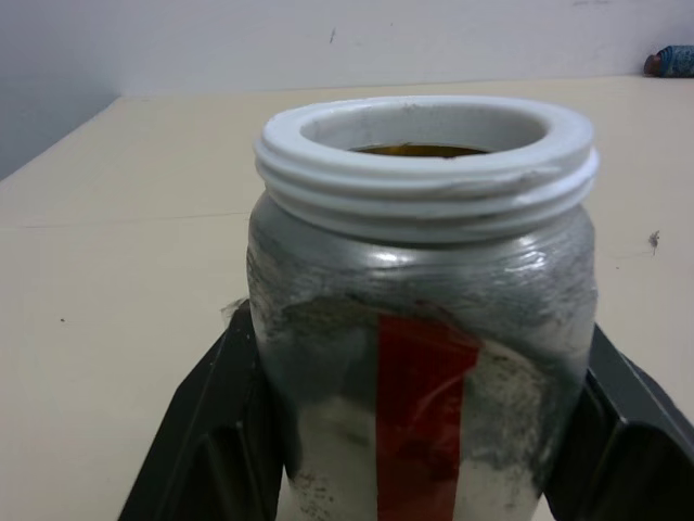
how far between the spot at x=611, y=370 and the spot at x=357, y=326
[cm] 4.0 cm.
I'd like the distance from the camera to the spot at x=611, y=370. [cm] 6.4 cm.
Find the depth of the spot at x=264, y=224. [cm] 6.0 cm.
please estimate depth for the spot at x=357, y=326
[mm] 55 mm.
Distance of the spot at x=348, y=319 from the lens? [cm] 5.5 cm.
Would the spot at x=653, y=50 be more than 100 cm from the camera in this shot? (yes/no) No.
